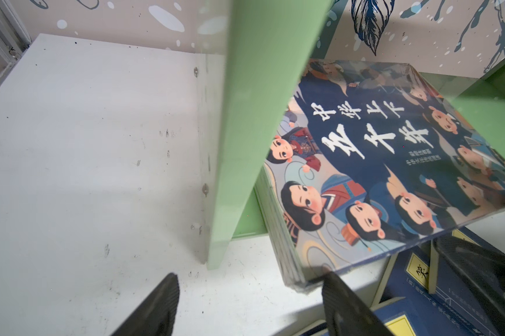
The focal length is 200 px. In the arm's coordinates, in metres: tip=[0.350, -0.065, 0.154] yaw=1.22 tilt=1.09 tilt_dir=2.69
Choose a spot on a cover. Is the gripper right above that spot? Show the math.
Cover: pixel (381, 171)
Where the gripper would land: (221, 301)
Offset right in the picture: about 0.094 m
Offset up in the picture: about 0.065 m
Picture right, in the arm's axes = (cos(yaw), sin(yaw)) = (cos(1.22), sin(1.22)) = (0.344, 0.939)
Picture up, in the arm's axes = (-sin(yaw), cos(yaw)) = (-0.939, 0.344)
Move = offset right * picture right + offset up * picture up = 0.094 * (0.344, 0.939) + 0.065 * (-0.939, 0.344) = (-0.029, 0.111) m
Goal = tip + move = (0.350, -0.065) + (-0.029, 0.111) = (0.321, 0.046) m
Distance to move = sqrt((-0.029)^2 + 0.111^2) = 0.115 m
Lined up (within 0.02 m)? 0.115 >= 0.02, so no
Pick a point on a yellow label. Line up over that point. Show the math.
Yellow label: pixel (398, 326)
Where the gripper would land: (221, 301)
Offset right in the picture: about 0.185 m
Offset up in the picture: about -0.022 m
Picture right, in the arm's axes = (cos(yaw), sin(yaw)) = (cos(1.22), sin(1.22)) = (0.344, 0.939)
Picture up, in the arm's axes = (-sin(yaw), cos(yaw)) = (-0.939, 0.344)
Move = offset right * picture right + offset up * picture up = 0.185 * (0.344, 0.939) + (-0.022) * (-0.939, 0.344) = (0.084, 0.166) m
Goal = tip + move = (0.350, -0.065) + (0.084, 0.166) = (0.434, 0.101) m
Distance to move = sqrt(0.084^2 + 0.166^2) = 0.186 m
Lined up already (within 0.02 m)? 0.186 >= 0.02, so no
